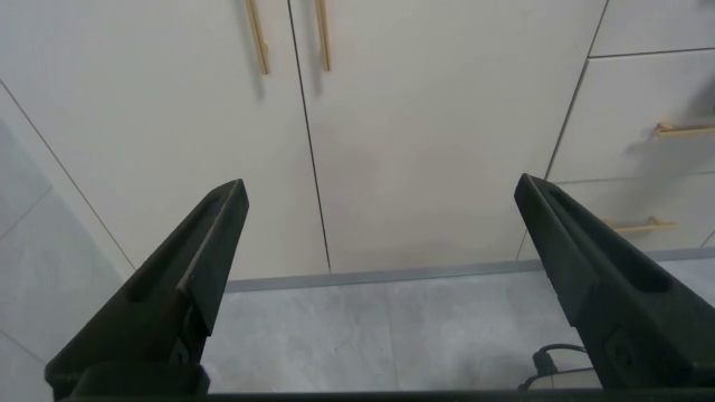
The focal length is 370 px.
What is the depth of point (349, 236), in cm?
69.5
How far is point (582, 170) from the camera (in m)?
0.629
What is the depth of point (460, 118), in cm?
54.7
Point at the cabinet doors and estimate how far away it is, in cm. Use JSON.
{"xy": [436, 145], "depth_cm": 57.6}
